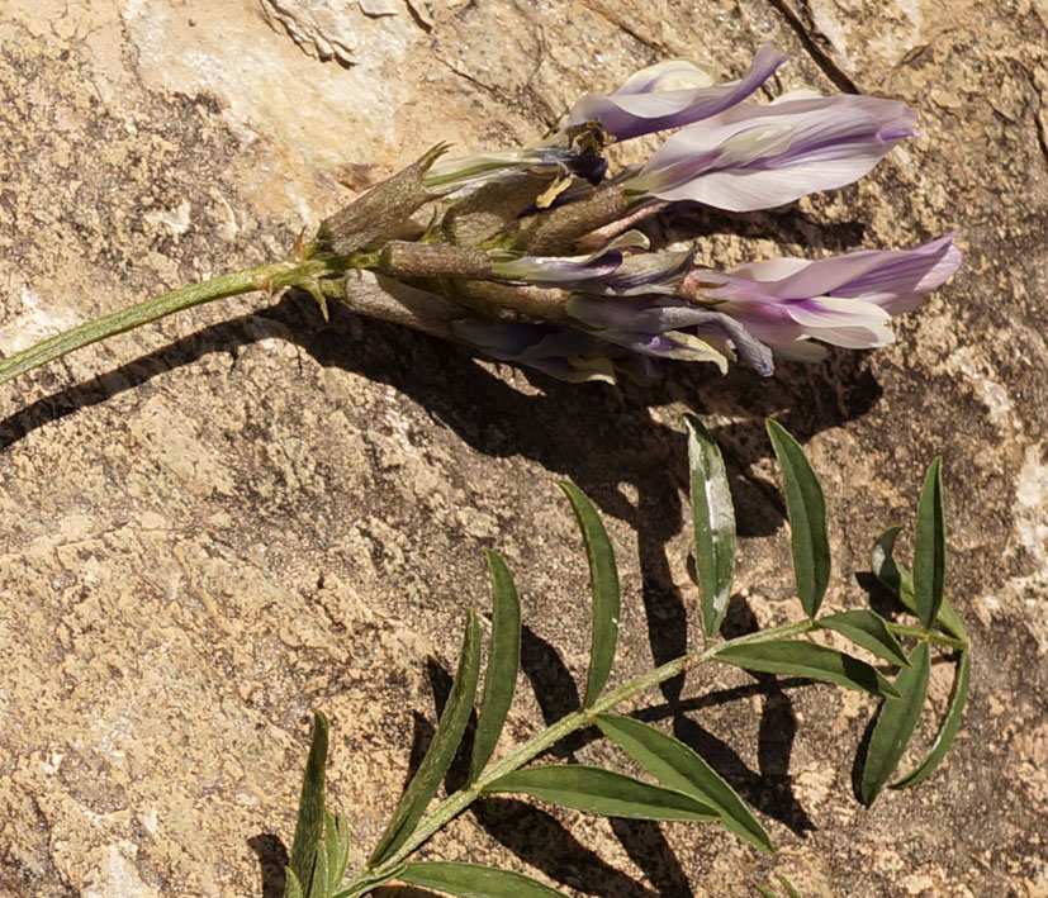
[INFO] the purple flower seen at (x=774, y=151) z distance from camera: 9.8 centimetres
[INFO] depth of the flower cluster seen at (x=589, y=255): 10.0 centimetres
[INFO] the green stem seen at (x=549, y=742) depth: 10.1 centimetres
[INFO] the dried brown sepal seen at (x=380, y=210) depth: 9.8 centimetres
